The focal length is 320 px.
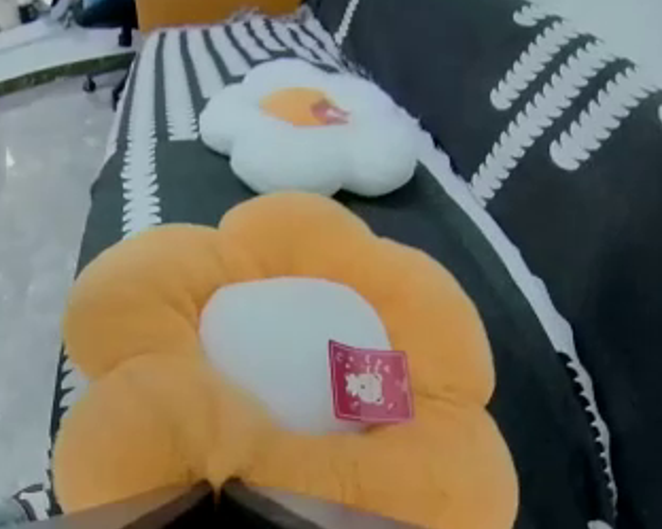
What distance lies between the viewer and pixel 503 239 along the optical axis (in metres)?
0.449

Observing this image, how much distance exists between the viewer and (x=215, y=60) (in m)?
0.651

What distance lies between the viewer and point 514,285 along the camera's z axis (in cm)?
39.1

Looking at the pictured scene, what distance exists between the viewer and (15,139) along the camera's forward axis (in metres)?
0.950

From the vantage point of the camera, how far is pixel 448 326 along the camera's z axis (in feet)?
0.711

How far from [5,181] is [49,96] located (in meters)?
0.799

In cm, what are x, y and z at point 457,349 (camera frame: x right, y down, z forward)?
(8.3, 5.2, 20.9)

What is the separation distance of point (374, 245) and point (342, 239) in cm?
2.4

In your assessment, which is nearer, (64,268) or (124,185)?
(124,185)

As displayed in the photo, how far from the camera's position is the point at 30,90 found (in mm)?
1261

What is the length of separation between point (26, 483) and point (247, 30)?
4.173 feet

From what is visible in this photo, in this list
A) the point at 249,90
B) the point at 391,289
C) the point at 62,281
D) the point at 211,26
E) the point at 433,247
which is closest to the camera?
the point at 391,289

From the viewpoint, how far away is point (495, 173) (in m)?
0.466

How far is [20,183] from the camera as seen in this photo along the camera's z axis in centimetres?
78.3

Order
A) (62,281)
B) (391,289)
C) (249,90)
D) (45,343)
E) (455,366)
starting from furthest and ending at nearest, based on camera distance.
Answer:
(62,281)
(45,343)
(249,90)
(391,289)
(455,366)

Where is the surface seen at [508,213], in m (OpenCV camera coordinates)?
(0.244, -0.073, 0.453)

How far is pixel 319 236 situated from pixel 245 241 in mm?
55

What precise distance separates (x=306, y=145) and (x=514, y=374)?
0.314 metres

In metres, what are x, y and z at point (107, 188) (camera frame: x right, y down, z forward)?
(-0.278, -0.112, 0.348)

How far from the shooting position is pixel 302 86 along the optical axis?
47.1 centimetres

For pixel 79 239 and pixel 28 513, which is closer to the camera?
pixel 28 513

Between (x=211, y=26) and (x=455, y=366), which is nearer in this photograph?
(x=455, y=366)

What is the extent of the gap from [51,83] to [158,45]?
1.322 m
